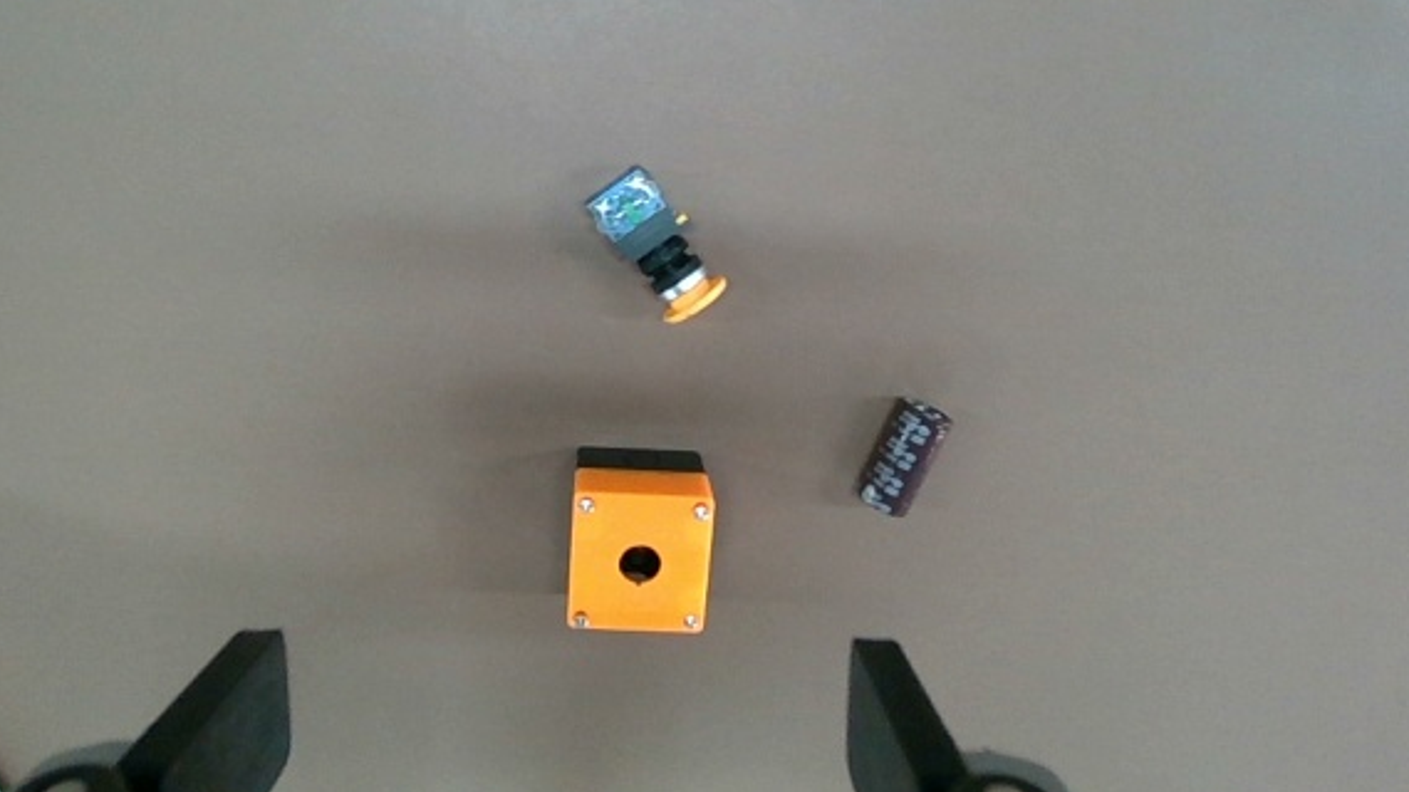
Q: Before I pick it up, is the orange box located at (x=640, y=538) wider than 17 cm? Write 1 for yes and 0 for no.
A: 0
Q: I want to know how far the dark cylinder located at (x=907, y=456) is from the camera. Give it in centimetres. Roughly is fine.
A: The depth is 53 cm.
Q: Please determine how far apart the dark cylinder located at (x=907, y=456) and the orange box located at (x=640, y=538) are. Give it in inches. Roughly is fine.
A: The distance is about 6 in.
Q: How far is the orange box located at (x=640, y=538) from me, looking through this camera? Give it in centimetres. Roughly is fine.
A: Its depth is about 49 cm.
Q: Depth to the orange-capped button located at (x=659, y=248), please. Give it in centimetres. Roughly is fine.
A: Depth: 50 cm.
